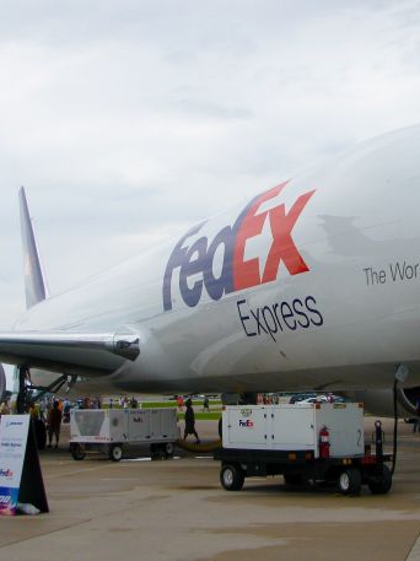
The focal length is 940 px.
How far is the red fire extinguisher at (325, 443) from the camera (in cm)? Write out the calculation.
Edge pixels: (324, 425), (324, 458)
True span ≈ 37.8 cm
Apparent span = 458 - 425 = 33 px
Depth = focal length * true span / apparent span = 940 * 37.8 / 33 = 1076.7 cm
